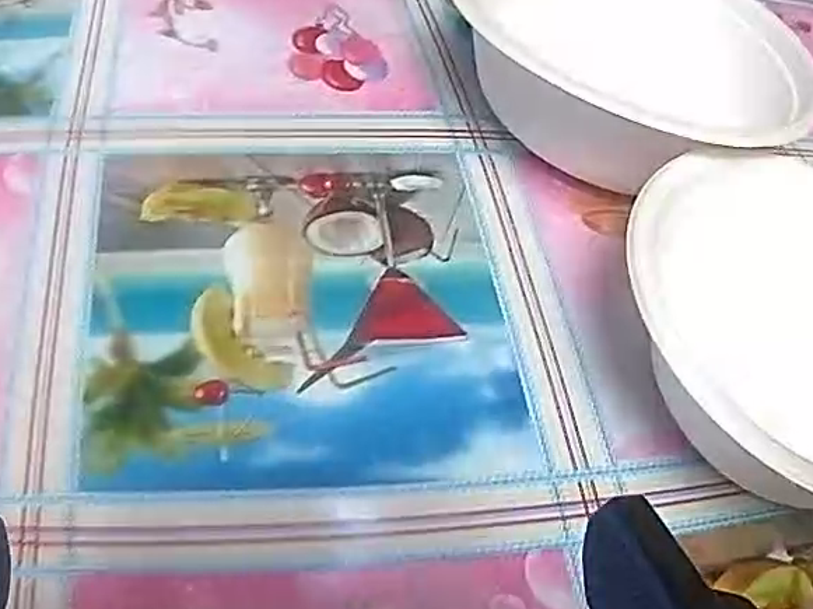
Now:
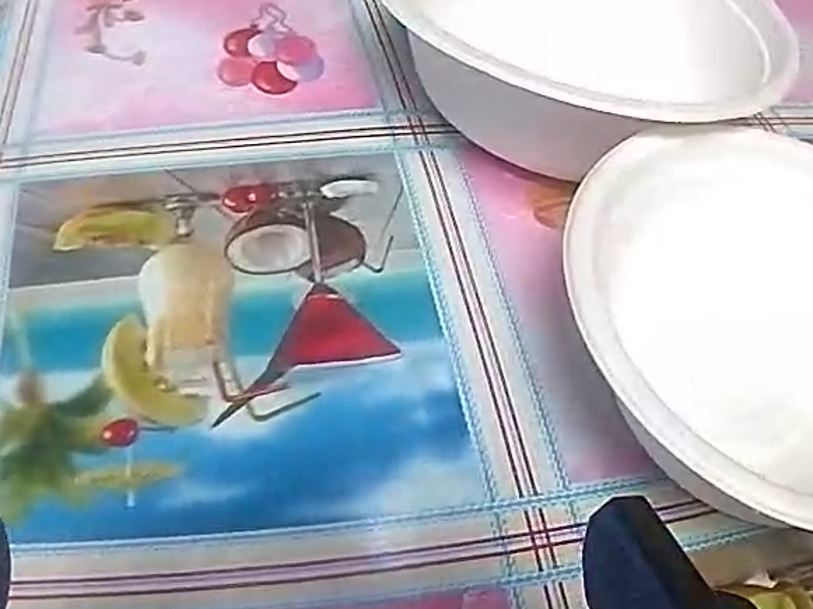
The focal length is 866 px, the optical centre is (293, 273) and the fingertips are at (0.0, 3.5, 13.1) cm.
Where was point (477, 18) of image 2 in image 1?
[543, 35]
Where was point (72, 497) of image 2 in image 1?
[165, 451]
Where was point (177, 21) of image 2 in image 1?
[245, 14]
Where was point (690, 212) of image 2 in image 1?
[731, 225]
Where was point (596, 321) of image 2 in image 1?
[656, 315]
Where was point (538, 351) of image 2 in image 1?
[588, 342]
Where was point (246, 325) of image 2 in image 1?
[326, 301]
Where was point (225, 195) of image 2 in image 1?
[302, 180]
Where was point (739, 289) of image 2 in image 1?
[765, 299]
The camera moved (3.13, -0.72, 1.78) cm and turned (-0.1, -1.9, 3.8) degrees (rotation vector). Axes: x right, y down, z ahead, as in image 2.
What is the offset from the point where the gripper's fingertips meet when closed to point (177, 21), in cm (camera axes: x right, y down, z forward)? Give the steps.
Match in image 1: (245, 14)
Lens distortion: small
Corrected for the turn = (245, 14) rotated by (0.1, 1.9, -3.8) degrees = (257, 16)
Shift in x = 257 - 177 = 80 px
Pixels from centre = 257 - 293 = -36 px
Depth = (focal length · move right - pixels from centre · move ahead) / shift = (866 · 3.13 - (-36) · 1.78) / 80 = (2710.58 - (-64.08)) / 80 = 2774.66 / 80 = 34.7 cm
Right of the camera ≈ -4.8 cm
Down from the camera ≈ -10.4 cm
Offset = (right, down, depth) - fingertips = (-4.8, -10.4, 34.7) - (0.0, 3.5, 13.1) = (-4.8, -13.9, 21.6) cm
Would closing now pinch that exact spot? no
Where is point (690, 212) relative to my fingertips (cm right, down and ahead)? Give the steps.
Match in image 1: (731, 225)
Lens distortion: too large to triangulate
Estimated depth ≈ 22.2 cm
Right of the camera ≈ 11.0 cm
Down from the camera ≈ -1.7 cm
Offset = (right, down, depth) - fingertips = (11.0, -1.7, 22.2) - (0.0, 3.5, 13.1) = (11.0, -5.2, 9.1) cm
Would closing now pinch that exact spot? no
